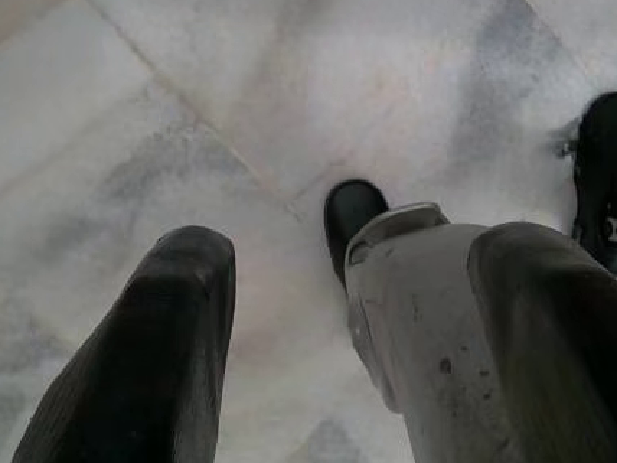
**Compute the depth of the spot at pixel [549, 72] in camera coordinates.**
60.4 centimetres.

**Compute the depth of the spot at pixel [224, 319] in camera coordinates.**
9.0 centimetres.

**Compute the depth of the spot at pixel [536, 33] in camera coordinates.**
59.7 centimetres.

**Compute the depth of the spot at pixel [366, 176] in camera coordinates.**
62.1 centimetres.

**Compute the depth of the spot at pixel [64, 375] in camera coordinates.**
6.6 centimetres.

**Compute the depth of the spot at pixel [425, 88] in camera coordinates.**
60.7 centimetres.

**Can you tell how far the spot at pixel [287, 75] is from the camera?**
60.2 centimetres.

